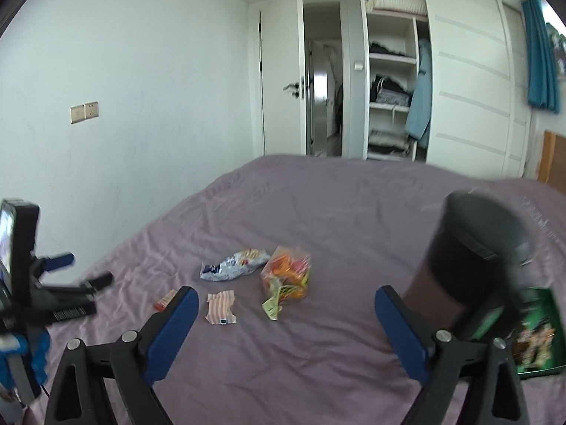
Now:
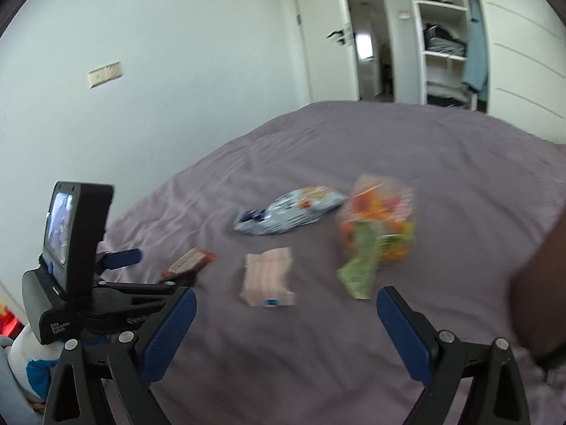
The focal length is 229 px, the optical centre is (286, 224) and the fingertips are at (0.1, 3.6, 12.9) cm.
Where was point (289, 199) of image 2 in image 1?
[233, 258]
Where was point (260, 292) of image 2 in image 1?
[217, 316]
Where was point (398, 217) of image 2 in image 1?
[298, 273]
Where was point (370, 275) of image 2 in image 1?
[277, 307]
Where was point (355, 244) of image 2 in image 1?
[271, 289]
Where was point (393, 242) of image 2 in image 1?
[289, 289]
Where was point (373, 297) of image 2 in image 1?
[280, 319]
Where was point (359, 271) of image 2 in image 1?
[272, 304]
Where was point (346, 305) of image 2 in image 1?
[265, 323]
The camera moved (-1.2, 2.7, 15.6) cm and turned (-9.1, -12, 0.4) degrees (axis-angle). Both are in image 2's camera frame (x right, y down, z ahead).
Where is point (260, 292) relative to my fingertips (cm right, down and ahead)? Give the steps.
Match in image 1: (217, 316)
Lens distortion: too large to triangulate
Estimated depth ~ 18.5 cm
Right of the camera ~ -2.2 cm
Down from the camera ~ 5.7 cm
From the fingertips = (right, down, depth) - fingertips = (-2.2, 5.7, 18.5) - (0.1, 3.6, 12.9) = (-2.3, 2.1, 5.6) cm
Between the fingers? no
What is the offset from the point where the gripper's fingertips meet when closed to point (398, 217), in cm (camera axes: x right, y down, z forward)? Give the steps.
Match in image 1: (298, 273)
Lens distortion: too large to triangulate
Estimated depth ~ 19.4 cm
Right of the camera ~ 10.4 cm
Down from the camera ~ -0.7 cm
From the fingertips = (right, down, depth) - fingertips = (10.4, -0.7, 19.4) - (0.1, 3.6, 12.9) = (10.3, -4.3, 6.5) cm
Between the fingers? no
